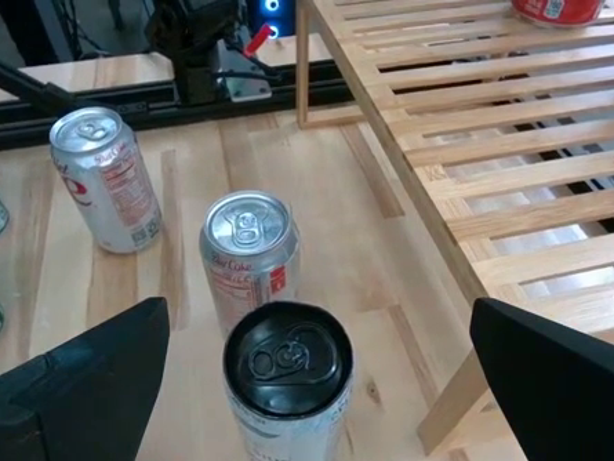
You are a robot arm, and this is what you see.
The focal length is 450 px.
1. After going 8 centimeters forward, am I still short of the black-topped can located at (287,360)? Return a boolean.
false
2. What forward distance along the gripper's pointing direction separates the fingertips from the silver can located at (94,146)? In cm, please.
24.4
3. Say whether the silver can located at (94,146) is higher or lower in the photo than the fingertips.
higher
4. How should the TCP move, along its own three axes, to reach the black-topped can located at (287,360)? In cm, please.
left by 1.2, down by 5.5 and forward by 6.2
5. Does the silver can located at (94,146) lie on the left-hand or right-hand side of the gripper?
left
